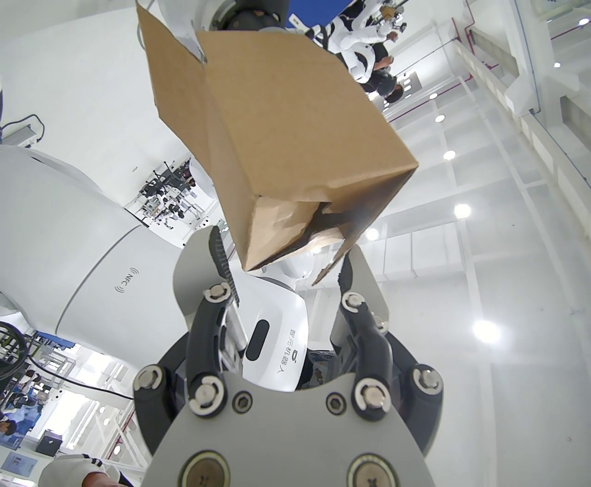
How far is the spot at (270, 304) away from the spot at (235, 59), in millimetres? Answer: 370
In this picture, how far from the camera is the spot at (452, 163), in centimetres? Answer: 520.6
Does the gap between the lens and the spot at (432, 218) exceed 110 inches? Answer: yes
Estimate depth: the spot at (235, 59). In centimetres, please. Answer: 10.3
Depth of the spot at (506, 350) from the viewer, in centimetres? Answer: 295.6
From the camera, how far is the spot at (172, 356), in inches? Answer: 3.1
